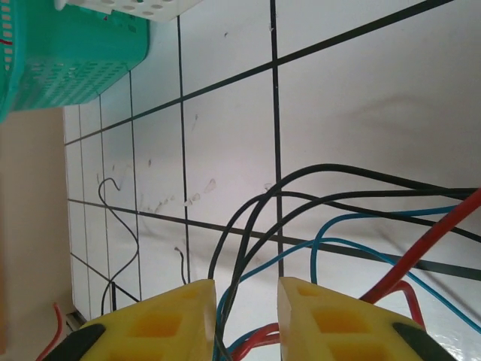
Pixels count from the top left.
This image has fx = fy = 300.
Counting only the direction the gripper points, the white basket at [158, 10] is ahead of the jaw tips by eight inches.
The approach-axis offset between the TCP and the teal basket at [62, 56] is seven inches.
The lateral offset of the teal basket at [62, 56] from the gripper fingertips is five inches left.
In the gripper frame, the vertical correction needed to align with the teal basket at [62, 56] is two inches up.
